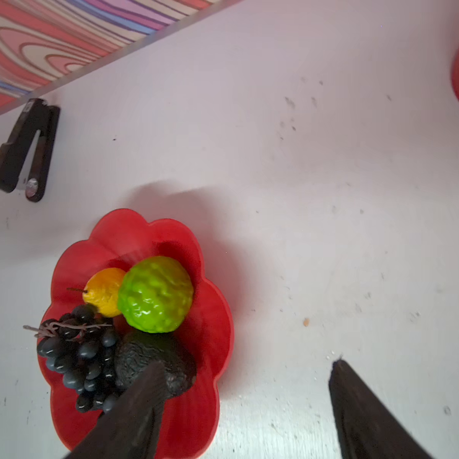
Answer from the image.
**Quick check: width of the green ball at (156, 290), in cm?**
7.0

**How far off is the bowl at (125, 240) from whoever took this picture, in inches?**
12.3

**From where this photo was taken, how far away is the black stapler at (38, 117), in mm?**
411

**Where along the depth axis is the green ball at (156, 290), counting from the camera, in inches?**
9.6

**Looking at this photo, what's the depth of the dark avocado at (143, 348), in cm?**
25.6

